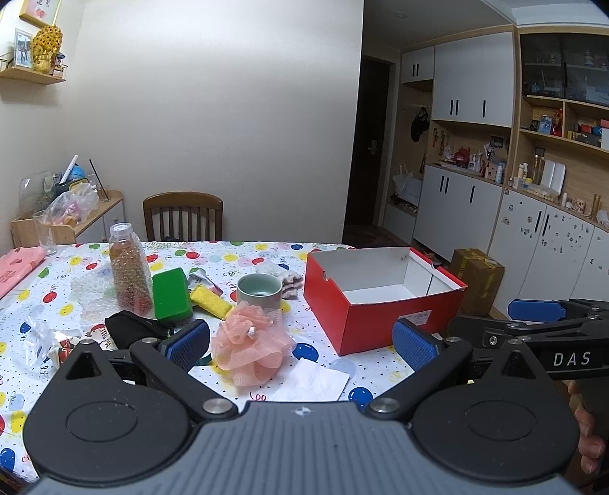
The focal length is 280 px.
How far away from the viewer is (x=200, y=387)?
0.068 metres

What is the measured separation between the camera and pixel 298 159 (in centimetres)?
148.4

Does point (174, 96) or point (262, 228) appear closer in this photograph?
point (174, 96)

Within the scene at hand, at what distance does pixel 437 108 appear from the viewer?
7.379ft

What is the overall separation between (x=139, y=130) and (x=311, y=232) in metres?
1.132

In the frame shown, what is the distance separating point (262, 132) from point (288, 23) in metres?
0.650

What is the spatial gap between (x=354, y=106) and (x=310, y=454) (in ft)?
5.458

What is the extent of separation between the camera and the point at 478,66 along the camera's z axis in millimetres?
1637

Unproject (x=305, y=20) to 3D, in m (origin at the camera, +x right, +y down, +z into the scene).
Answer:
(0.022, -1.260, 1.161)

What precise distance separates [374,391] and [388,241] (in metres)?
2.888

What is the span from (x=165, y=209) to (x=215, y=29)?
100.5 cm

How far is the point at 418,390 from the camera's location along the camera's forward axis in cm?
6.5

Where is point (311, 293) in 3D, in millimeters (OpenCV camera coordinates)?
(20, 81, 585)

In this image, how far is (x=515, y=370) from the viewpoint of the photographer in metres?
0.073

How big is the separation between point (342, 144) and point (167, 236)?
1096 millimetres

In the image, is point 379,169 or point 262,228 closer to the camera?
point 262,228

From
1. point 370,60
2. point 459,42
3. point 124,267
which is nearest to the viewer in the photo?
point 124,267

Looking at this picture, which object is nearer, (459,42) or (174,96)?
(174,96)

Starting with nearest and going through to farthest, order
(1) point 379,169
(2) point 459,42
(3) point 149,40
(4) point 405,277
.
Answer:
(4) point 405,277 < (3) point 149,40 < (2) point 459,42 < (1) point 379,169

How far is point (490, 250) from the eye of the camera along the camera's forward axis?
72.99 inches

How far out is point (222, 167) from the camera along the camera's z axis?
1.393m

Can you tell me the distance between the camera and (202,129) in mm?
1284

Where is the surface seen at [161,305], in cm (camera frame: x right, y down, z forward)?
(-26.0, 9.5, 48.1)
